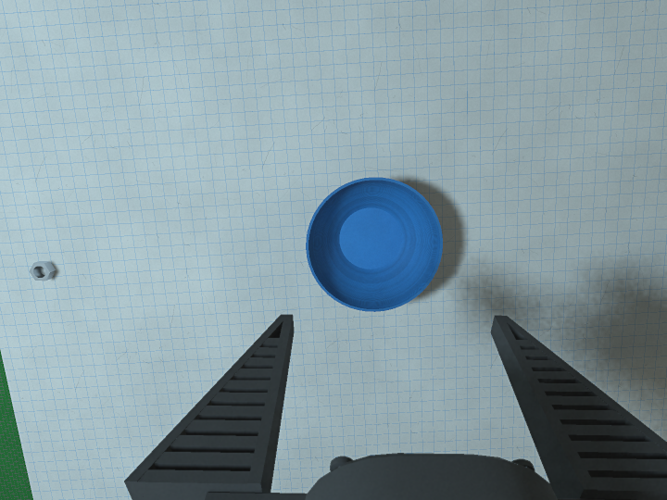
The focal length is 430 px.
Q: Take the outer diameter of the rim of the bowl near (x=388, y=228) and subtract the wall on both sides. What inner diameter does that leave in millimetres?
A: approximately 83 mm
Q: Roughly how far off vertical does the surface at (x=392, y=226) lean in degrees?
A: approximately 89 degrees
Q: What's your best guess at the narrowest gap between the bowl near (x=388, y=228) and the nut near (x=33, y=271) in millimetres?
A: approximately 187 mm
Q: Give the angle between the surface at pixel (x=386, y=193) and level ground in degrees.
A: approximately 53 degrees
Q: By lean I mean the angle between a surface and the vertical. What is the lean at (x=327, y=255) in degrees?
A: approximately 40 degrees
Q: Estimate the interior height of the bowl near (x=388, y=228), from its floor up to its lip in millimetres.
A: approximately 29 mm
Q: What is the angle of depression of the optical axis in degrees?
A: approximately 79 degrees
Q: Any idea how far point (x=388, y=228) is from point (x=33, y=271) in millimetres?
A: approximately 253 mm
